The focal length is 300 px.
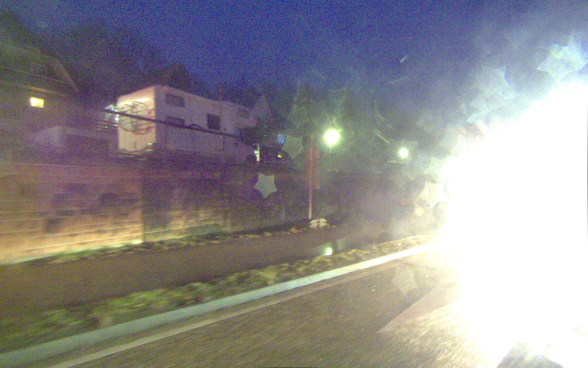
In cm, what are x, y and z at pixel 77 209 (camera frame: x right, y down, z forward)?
(-407, 53, 584)

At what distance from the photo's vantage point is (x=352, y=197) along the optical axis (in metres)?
18.9

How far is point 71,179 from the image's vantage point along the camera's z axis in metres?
5.81

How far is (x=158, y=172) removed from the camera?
24.5 feet

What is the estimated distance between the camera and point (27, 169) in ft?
17.1

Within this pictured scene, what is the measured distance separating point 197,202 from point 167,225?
3.66 feet

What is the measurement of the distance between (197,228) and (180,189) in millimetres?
1157

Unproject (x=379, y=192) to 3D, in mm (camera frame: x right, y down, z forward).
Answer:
(6992, 929, 23865)

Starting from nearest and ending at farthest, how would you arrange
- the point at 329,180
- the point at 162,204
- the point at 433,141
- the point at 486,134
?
the point at 162,204 < the point at 329,180 < the point at 486,134 < the point at 433,141

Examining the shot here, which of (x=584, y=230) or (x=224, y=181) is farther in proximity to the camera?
(x=584, y=230)

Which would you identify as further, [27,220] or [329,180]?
[329,180]

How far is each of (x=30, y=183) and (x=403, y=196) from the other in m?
30.1

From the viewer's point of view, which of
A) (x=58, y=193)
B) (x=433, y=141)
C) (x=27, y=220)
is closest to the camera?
(x=27, y=220)

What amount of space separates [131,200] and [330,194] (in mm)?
10917

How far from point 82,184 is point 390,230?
25.3 ft

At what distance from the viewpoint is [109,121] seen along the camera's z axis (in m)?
6.64

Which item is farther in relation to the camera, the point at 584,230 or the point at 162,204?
the point at 584,230

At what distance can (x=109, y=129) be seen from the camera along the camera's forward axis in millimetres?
6642

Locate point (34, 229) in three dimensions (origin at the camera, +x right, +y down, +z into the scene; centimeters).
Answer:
(-440, 81, 523)

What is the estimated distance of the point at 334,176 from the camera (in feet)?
55.0

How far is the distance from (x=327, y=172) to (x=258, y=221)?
643 centimetres

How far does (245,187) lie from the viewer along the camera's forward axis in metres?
10.2

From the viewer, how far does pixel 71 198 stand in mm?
5793
